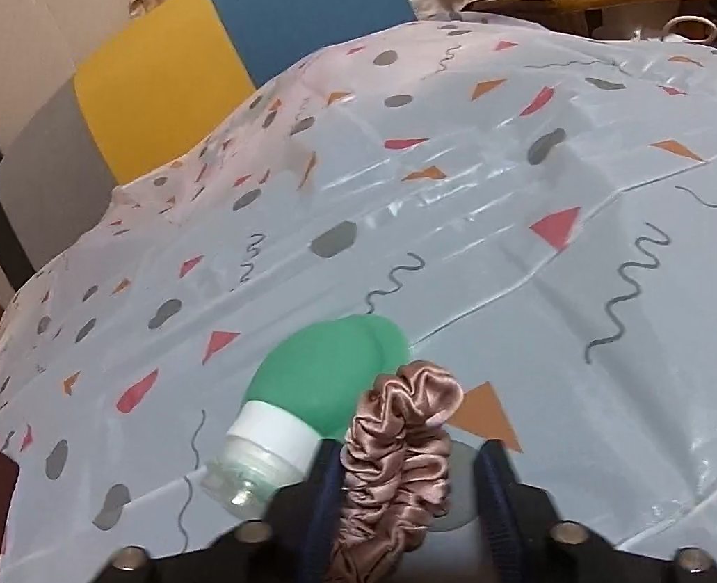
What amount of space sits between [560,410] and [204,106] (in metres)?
0.920

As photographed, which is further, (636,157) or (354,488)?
(636,157)

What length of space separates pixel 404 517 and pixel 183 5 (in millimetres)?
1037

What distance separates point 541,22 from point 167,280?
2.591ft

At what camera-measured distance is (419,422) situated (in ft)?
0.342

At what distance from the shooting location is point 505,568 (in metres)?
0.070

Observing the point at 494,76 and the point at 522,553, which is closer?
the point at 522,553

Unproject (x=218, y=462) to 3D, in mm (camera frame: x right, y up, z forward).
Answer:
(-47, -54, 126)

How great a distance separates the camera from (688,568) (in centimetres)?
4.9

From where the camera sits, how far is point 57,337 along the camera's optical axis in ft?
1.314

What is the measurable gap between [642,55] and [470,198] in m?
0.280

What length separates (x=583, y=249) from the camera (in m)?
0.162

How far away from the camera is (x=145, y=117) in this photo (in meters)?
0.818

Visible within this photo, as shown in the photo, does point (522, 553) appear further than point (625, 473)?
No

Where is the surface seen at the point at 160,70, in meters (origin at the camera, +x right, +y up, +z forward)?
(-0.445, 0.493, 0.783)

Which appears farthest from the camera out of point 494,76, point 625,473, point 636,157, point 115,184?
point 115,184

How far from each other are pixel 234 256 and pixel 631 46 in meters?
0.436

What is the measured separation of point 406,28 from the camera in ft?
1.782

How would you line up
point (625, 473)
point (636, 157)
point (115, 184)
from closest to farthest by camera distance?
point (625, 473) → point (636, 157) → point (115, 184)

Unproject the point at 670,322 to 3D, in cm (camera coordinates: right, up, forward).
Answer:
(10.9, -0.8, 12.1)

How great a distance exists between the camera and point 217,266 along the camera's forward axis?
1.002 ft

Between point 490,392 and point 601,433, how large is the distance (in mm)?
42

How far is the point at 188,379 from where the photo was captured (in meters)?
0.220
